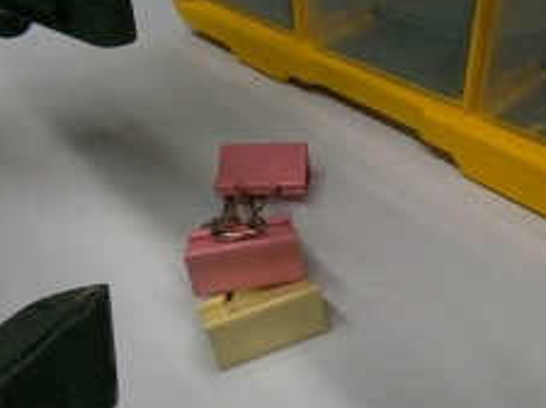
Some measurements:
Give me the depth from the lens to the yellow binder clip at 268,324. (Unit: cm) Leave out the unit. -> 18.2
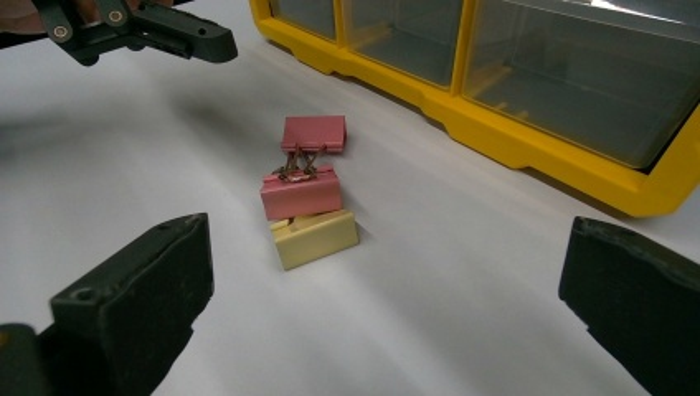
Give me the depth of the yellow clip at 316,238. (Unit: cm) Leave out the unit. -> 18.1
